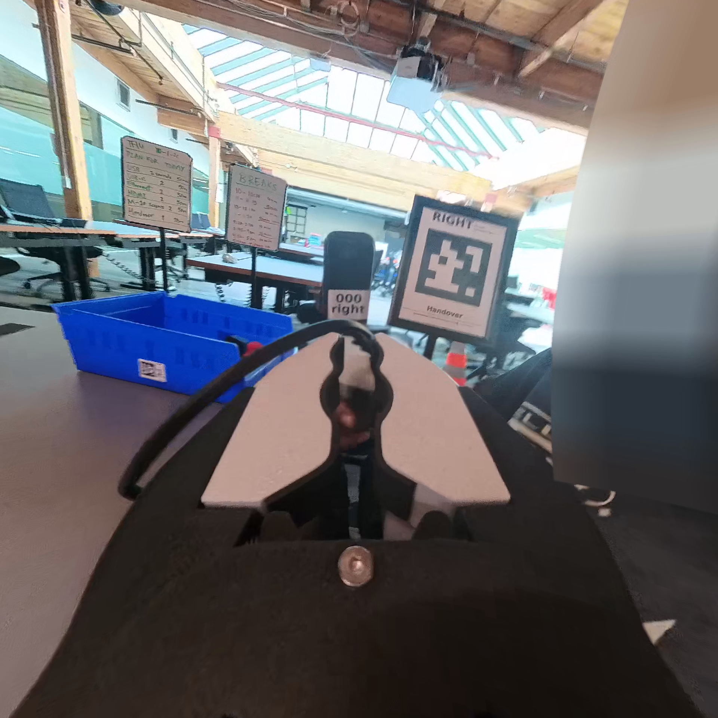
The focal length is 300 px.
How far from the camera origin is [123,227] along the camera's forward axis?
329.8 cm

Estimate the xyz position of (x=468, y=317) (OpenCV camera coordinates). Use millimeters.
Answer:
(246, -93, 675)

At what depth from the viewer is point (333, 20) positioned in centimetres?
322.8

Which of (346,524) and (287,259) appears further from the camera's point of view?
(287,259)

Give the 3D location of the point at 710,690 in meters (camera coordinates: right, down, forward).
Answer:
(0.159, 0.150, 0.136)

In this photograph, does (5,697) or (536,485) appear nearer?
(536,485)

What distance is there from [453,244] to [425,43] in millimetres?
3861

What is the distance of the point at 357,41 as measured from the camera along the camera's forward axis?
3.336m

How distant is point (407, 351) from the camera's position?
11.1 cm

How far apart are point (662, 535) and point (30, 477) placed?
1.665 feet

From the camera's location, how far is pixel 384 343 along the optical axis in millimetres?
117

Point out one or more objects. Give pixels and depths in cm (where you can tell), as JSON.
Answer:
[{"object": "cable", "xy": [233, 380]}, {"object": "blue bin", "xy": [155, 334], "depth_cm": 41.6}]

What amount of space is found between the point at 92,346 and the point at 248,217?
1.159 metres

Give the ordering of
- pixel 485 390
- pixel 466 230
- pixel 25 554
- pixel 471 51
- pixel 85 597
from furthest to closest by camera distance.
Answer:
pixel 471 51 > pixel 466 230 > pixel 485 390 > pixel 25 554 > pixel 85 597

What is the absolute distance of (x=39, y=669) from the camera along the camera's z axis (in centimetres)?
17.0

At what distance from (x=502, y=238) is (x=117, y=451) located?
2.580 feet

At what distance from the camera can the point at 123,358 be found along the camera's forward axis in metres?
0.445

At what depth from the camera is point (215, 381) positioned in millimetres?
107
